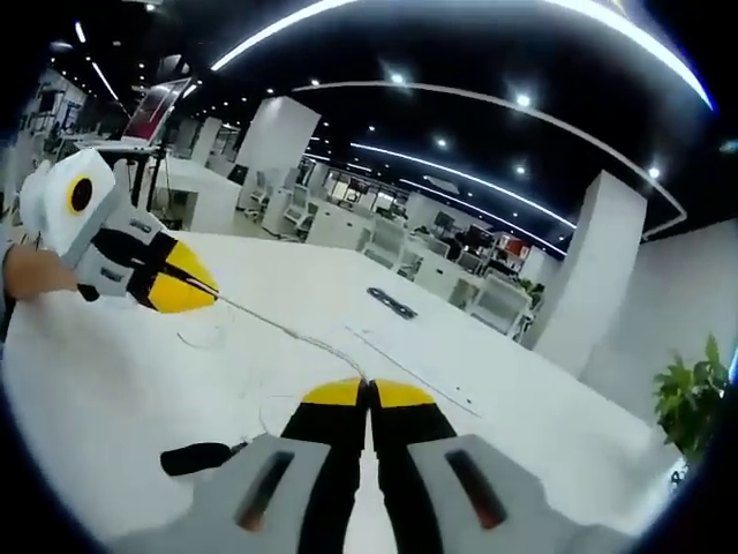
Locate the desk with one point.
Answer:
(81,392)

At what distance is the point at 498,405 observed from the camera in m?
0.352

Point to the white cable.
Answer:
(283,328)

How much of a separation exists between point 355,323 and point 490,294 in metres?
1.784

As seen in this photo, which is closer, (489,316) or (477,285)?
(489,316)

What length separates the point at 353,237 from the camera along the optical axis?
2753 mm

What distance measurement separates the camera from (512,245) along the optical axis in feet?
14.184

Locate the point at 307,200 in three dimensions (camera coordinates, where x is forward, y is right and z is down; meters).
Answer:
(3.145, -0.825, -1.004)

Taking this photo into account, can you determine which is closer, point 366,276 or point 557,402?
point 557,402

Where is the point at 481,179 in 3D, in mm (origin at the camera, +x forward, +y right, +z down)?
(3931, 2101, -1752)

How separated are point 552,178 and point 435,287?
2627 mm

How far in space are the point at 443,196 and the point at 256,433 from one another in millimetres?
4931

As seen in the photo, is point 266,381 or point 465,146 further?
point 465,146

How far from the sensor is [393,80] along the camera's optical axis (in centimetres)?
244.7

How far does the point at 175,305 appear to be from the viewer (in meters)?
0.136

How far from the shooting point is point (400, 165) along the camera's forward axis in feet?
15.069

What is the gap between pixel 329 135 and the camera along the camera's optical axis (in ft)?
15.828

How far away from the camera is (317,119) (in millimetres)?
4288

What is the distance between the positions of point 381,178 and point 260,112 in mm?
2928
